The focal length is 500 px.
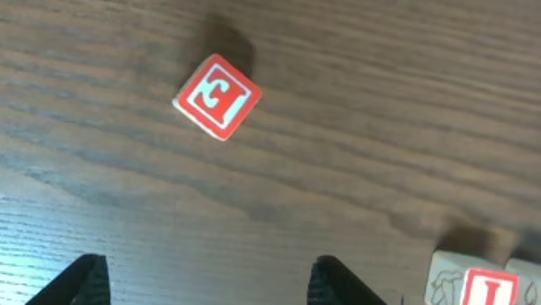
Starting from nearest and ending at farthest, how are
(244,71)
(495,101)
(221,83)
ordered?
(221,83) < (244,71) < (495,101)

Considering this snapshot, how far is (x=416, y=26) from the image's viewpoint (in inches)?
11.16

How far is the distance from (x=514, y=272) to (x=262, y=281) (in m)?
0.143

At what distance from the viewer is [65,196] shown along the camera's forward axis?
242mm

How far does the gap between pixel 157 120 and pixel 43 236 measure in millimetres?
81

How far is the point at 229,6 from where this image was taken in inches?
10.02

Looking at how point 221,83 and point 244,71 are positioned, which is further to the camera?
point 244,71

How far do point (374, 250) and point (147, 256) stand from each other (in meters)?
0.124

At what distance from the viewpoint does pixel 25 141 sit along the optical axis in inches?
9.20

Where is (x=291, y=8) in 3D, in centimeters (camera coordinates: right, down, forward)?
(1.1, -7.7, 26.3)

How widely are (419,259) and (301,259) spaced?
0.225 ft

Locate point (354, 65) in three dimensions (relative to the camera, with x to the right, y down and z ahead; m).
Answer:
(0.045, -0.048, 0.276)

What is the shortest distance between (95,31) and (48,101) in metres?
0.043

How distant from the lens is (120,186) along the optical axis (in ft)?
0.815

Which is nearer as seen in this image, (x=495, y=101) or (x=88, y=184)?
(x=88, y=184)

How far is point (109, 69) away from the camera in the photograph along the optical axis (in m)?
0.241

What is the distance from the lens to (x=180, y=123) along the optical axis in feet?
0.831

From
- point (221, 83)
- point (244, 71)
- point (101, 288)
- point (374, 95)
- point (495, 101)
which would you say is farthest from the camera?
point (495, 101)

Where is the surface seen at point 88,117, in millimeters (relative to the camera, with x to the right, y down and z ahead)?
(-92, -17, 241)

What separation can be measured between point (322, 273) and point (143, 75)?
0.601 feet

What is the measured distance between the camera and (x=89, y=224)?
0.808ft

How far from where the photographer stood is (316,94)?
272 mm

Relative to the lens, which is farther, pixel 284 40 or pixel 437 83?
pixel 437 83
